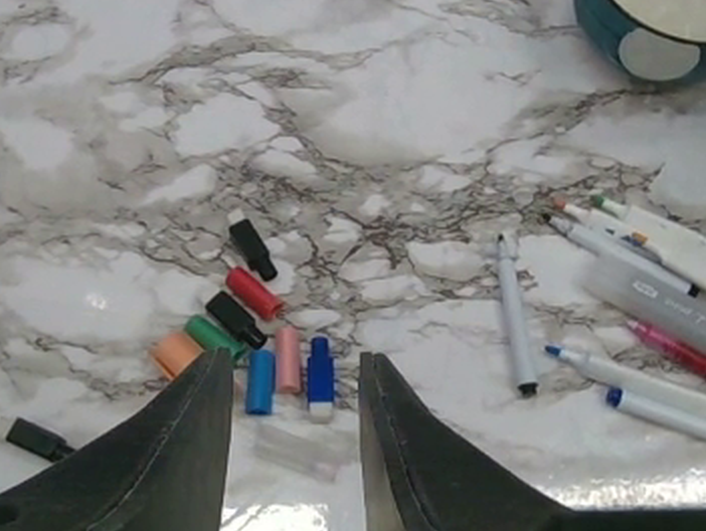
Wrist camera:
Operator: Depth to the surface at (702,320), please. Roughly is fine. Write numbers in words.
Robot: Three hundred ninety-five millimetres.
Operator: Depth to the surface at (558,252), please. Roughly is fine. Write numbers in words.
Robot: Four hundred twenty-two millimetres.
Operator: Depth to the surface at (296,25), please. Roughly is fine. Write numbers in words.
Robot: Four hundred seventy-eight millimetres.
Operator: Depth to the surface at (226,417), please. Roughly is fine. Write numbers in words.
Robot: One hundred forty-three millimetres.
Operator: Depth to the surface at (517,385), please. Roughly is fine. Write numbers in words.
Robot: Three hundred eighty-five millimetres.
